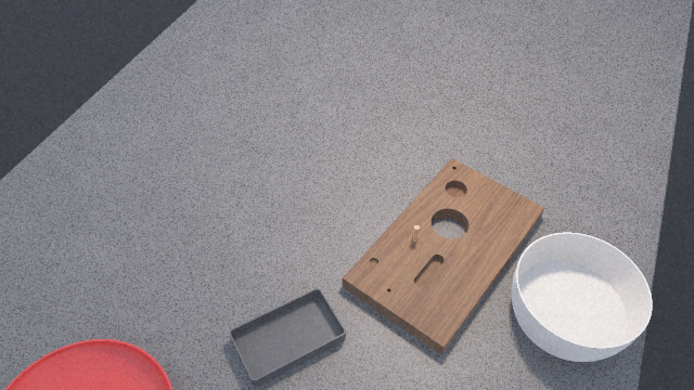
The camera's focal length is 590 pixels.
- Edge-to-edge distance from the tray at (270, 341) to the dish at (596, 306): 165 mm
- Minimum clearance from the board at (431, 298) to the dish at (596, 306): 14 mm
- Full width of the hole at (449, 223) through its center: 41 mm
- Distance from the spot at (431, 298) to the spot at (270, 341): 162 mm
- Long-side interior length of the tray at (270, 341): 95 mm
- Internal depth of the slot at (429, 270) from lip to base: 8 mm
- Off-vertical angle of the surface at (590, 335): 90 deg
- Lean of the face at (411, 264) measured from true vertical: 90 deg
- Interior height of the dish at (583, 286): 42 mm
